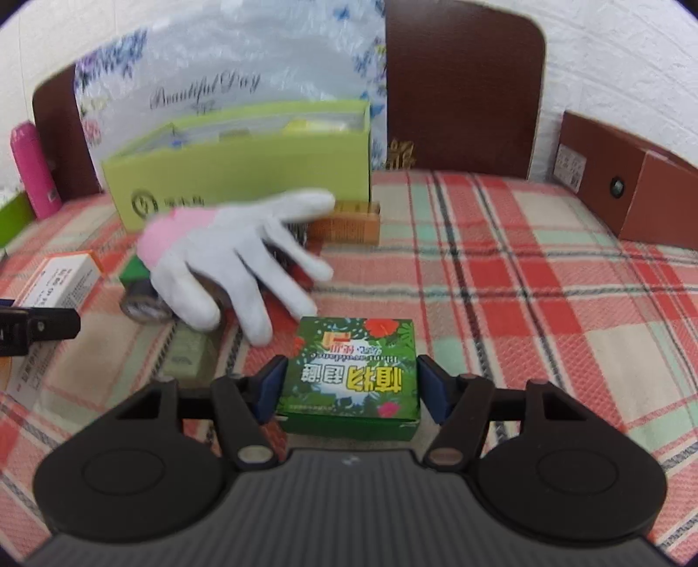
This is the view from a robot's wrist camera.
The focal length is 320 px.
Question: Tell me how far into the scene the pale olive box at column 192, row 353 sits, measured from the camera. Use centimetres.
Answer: 16.1

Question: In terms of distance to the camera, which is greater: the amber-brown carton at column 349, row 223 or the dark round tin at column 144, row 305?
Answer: amber-brown carton

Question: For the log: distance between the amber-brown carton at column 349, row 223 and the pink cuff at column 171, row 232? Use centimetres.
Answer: 14.0

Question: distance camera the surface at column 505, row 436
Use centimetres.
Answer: 14.2

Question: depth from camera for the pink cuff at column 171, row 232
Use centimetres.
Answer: 20.4

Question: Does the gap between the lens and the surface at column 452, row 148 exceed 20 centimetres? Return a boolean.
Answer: True

